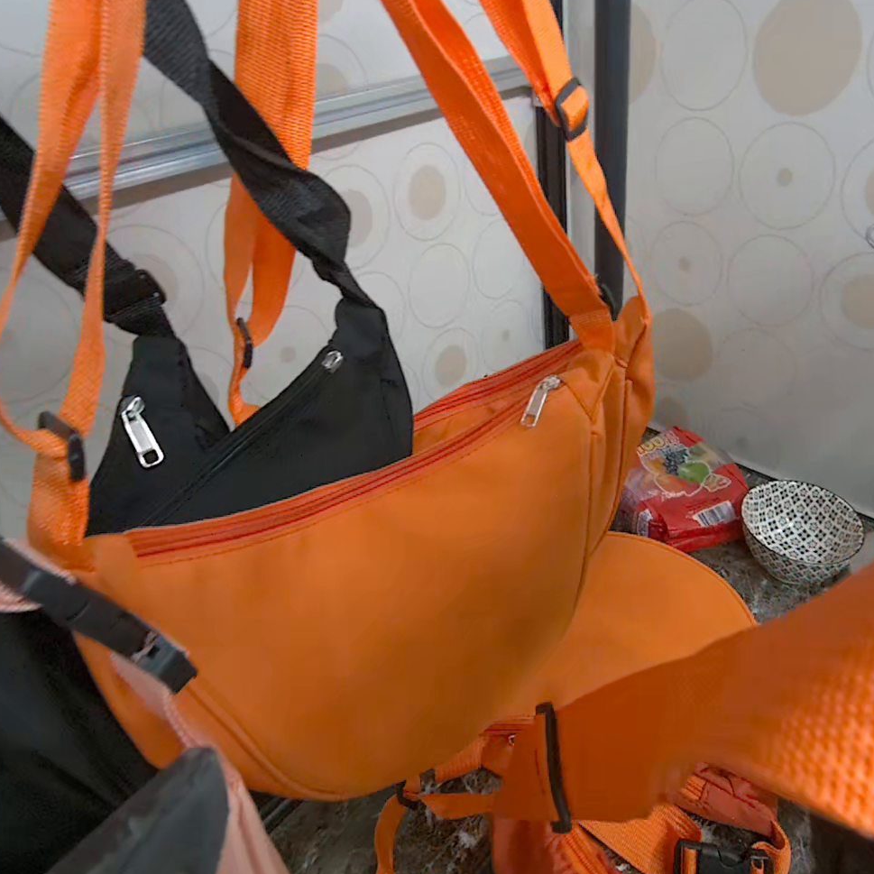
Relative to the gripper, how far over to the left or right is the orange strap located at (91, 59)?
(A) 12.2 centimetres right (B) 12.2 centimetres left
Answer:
B
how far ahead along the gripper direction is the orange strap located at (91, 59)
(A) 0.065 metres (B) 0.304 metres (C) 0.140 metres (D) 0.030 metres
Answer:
C
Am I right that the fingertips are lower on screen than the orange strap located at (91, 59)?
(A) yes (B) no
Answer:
A
